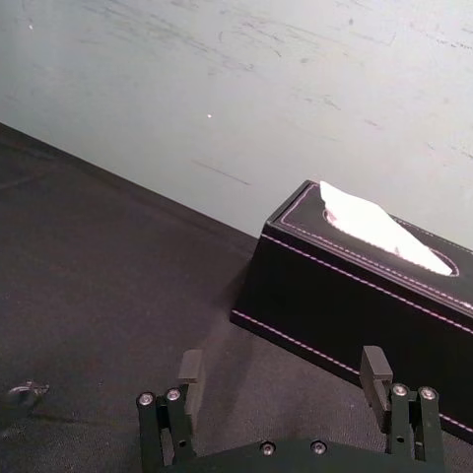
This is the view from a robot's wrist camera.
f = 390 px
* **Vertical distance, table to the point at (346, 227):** 9.9cm.
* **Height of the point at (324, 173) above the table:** 2.8cm.
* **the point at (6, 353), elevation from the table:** 0.0cm.
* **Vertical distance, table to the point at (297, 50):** 19.0cm.
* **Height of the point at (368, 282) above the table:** 8.7cm.
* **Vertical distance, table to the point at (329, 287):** 7.1cm.
